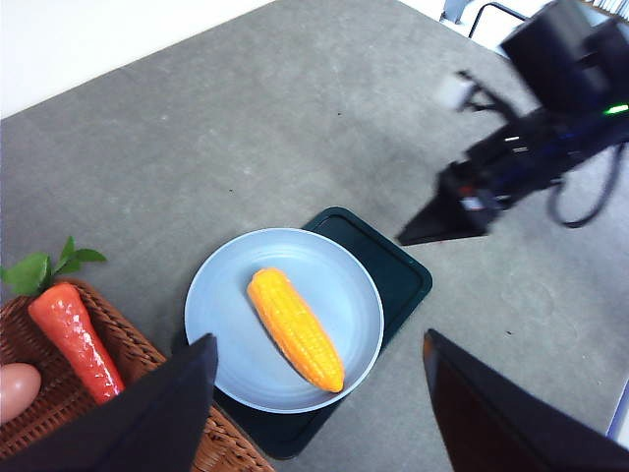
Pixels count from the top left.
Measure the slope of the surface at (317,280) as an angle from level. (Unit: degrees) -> Roughly 12°.
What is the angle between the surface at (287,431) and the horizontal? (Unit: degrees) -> Roughly 3°.
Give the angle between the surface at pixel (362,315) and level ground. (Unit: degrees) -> Roughly 40°.
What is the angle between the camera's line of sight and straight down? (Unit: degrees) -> Roughly 37°.
